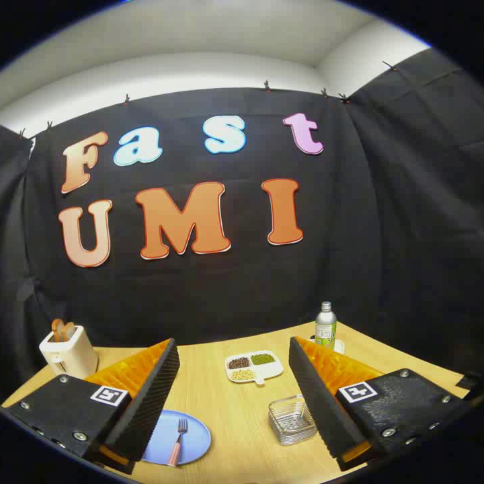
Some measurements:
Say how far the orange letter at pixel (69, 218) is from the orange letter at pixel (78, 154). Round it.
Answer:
0.36 metres.
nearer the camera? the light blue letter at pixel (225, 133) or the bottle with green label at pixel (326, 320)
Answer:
The bottle with green label.
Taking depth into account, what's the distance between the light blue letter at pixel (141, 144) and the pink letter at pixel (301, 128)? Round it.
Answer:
0.75 metres.
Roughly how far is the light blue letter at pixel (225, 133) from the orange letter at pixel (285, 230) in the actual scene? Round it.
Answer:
0.55 metres.
